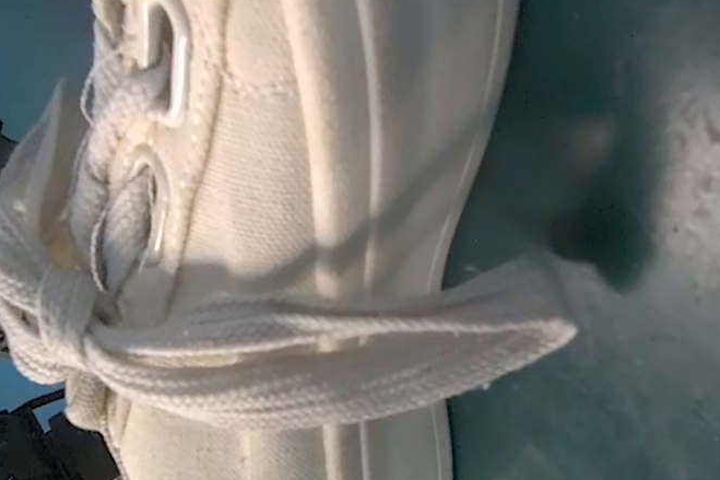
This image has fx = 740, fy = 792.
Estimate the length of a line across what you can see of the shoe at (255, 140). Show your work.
Physical size ~ 10.2 cm
Edges: (7, 165), (491, 117)
Apparent size = sqrt((491 - 7)**2 + (165 - 117)**2) = 486 px
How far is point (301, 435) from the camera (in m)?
0.159
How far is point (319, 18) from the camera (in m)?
0.105
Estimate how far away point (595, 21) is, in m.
0.115
